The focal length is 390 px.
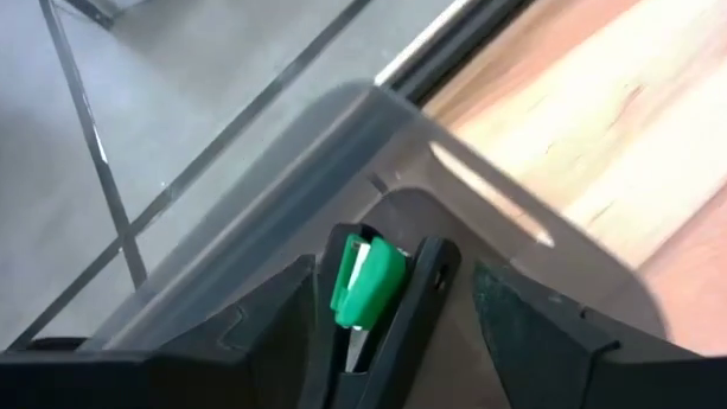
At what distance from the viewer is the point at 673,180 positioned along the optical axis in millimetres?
169

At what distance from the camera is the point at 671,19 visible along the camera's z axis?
7.38 inches

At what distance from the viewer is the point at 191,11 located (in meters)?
1.893

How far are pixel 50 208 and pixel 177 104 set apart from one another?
2.583 ft

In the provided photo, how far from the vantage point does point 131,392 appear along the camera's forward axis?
34mm

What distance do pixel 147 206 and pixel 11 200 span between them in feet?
3.310

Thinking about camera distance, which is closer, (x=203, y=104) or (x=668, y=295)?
(x=668, y=295)

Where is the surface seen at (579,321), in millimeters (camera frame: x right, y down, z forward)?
(38, 21, 67)

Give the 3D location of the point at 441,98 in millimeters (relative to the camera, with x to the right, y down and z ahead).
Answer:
(45, -61, 222)

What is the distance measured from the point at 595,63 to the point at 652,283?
112mm

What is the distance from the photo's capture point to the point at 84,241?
62.06 inches

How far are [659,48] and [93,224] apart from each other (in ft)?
6.262

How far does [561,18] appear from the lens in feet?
0.686

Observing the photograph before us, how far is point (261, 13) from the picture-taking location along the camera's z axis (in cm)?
166.4

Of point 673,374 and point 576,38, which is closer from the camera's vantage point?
point 673,374

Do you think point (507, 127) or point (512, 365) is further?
point (507, 127)

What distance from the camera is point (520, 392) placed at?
80 mm

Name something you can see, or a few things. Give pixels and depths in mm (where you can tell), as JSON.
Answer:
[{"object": "black stapler", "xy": [415, 307]}, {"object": "green staple remover", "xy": [364, 280]}, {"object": "bin", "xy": [335, 120], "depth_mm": 211}]
